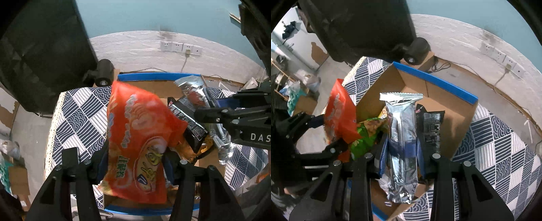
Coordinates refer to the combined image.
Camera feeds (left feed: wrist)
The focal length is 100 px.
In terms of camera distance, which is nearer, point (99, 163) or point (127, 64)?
point (99, 163)

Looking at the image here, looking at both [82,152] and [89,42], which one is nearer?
[82,152]

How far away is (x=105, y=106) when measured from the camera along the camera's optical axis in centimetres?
34.2

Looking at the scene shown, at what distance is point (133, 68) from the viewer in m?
0.826

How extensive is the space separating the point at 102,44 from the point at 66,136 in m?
0.659

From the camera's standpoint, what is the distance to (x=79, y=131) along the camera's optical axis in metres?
0.317

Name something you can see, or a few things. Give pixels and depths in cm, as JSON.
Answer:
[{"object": "caster wheel", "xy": [104, 74], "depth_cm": 65.3}, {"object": "large orange snack bag", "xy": [140, 139], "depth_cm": 9.2}, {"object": "blue-and-white patterned cloth", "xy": [81, 115], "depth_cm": 33.7}]

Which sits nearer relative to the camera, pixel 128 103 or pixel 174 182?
pixel 174 182

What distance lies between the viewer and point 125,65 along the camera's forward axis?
0.794 meters

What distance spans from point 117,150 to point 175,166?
5.3 centimetres

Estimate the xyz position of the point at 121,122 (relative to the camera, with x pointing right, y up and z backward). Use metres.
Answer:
(-0.012, -0.007, -0.094)

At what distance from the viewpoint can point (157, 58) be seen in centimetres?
71.6

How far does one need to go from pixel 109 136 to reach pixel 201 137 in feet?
0.492

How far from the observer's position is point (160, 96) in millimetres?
317

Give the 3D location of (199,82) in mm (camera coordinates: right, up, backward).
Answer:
(83, 41, -111)

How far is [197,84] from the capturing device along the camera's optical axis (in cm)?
11.0

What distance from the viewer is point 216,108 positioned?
90 mm

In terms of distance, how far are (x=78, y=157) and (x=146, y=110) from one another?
0.965 ft
